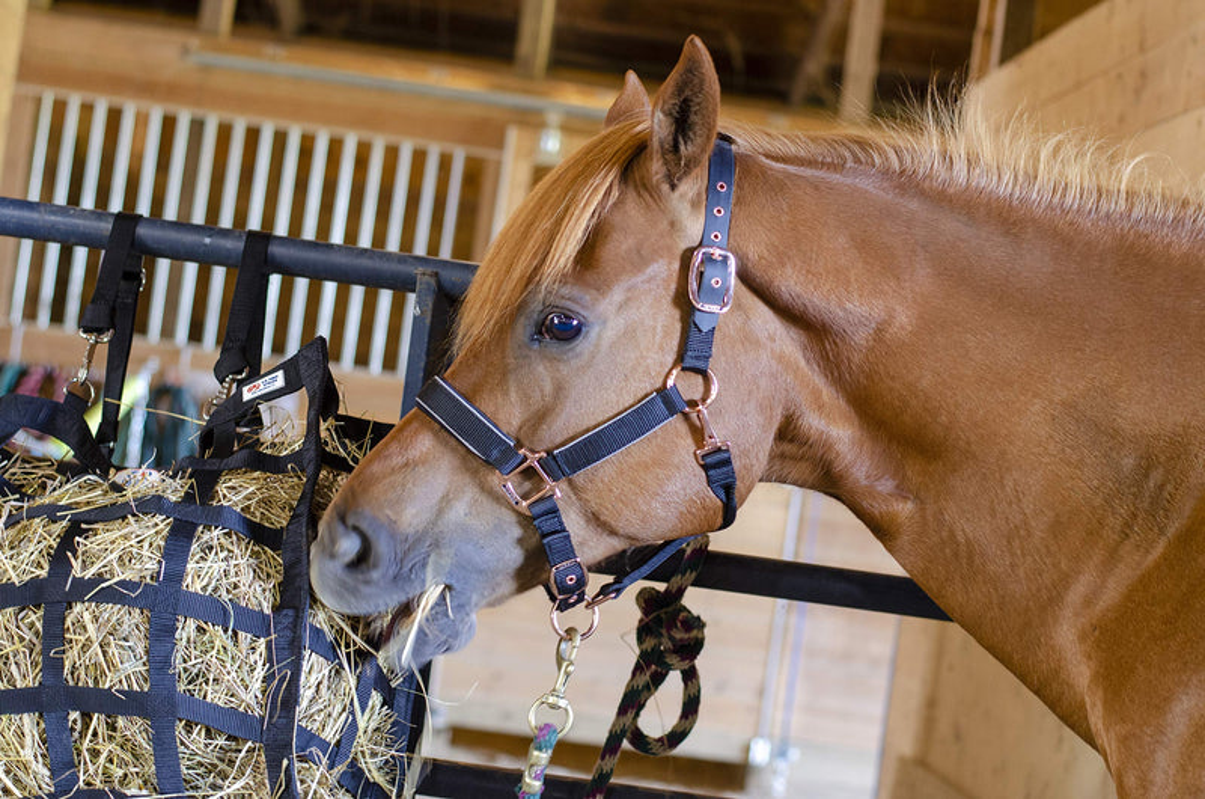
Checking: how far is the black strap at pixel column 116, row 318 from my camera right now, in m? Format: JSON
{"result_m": 1.57}
